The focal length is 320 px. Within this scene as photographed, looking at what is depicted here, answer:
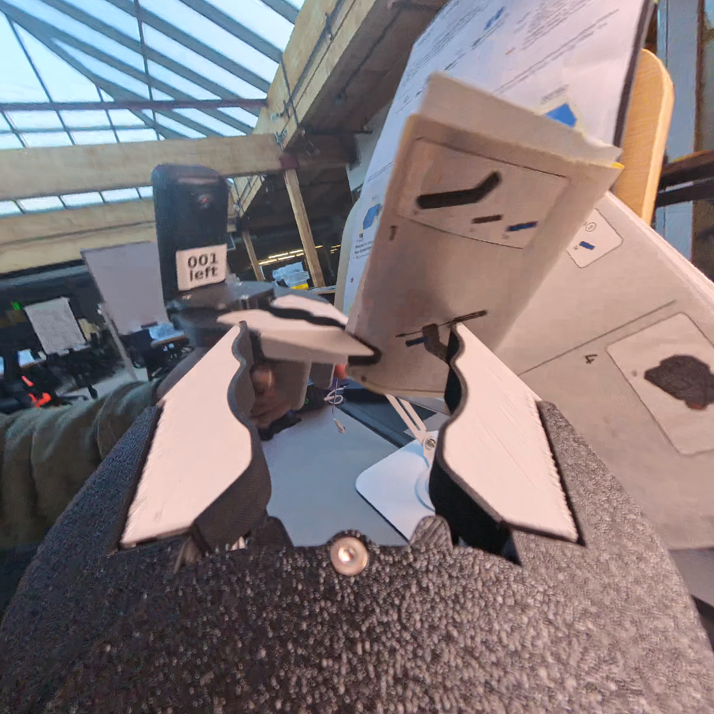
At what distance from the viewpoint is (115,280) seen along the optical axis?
2209 millimetres

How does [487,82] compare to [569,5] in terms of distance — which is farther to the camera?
[487,82]

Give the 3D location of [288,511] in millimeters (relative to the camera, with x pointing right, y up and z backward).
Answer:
(-89, -201, -412)

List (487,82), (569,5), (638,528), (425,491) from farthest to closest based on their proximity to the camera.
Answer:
(425,491), (487,82), (569,5), (638,528)

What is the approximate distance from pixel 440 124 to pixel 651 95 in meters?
0.151

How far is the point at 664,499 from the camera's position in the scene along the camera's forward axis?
137 mm

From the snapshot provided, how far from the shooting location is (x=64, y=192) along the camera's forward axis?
4.323 m

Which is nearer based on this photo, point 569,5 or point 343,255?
point 569,5

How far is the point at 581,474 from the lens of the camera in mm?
70

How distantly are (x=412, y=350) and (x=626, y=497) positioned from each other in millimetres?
102

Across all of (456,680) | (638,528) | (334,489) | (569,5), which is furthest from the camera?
(334,489)

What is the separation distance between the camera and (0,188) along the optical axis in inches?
156.55

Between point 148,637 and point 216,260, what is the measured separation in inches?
9.45

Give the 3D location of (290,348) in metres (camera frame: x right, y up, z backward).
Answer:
(-0.036, 0.005, -0.170)

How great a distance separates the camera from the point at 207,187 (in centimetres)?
20.3

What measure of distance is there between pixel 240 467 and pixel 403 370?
0.368ft

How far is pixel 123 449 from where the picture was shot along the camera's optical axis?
7.4 centimetres

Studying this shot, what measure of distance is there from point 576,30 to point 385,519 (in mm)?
432

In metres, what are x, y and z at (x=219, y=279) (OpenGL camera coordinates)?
(-0.112, 0.062, -0.254)

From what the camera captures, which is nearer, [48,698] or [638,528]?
[48,698]

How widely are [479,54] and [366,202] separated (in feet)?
0.547

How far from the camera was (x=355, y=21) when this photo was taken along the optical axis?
313.5 centimetres

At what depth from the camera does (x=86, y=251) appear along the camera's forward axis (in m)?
2.069
